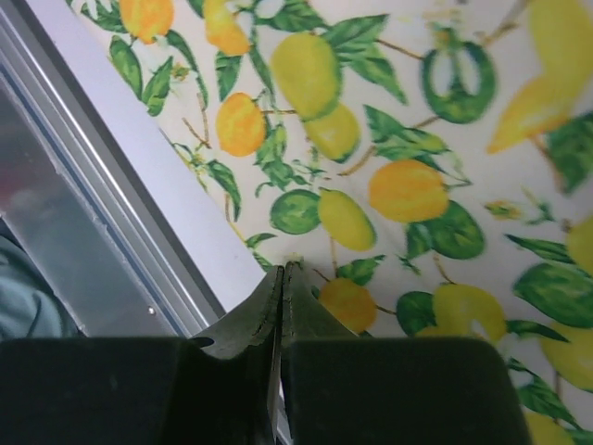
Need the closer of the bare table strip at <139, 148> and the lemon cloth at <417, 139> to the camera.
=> The lemon cloth.
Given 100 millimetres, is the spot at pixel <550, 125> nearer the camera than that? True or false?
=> True.
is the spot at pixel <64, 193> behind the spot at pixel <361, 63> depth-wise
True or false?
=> True.
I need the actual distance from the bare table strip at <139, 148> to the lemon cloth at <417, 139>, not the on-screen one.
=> 158 millimetres.
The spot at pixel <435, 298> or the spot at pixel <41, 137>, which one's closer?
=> The spot at pixel <435, 298>.
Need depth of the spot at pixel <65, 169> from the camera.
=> 296 millimetres.
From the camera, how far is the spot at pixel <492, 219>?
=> 95 millimetres.
